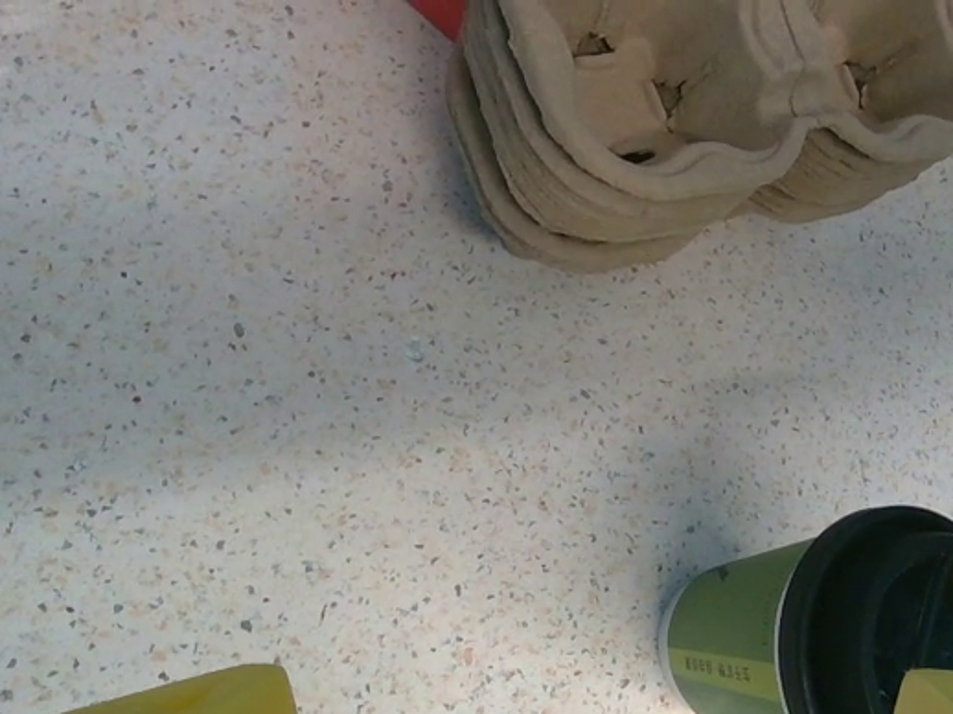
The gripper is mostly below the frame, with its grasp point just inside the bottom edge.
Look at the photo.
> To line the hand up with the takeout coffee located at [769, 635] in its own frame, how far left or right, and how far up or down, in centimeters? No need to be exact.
5 right, then 7 down
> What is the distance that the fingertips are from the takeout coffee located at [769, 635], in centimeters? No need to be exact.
13
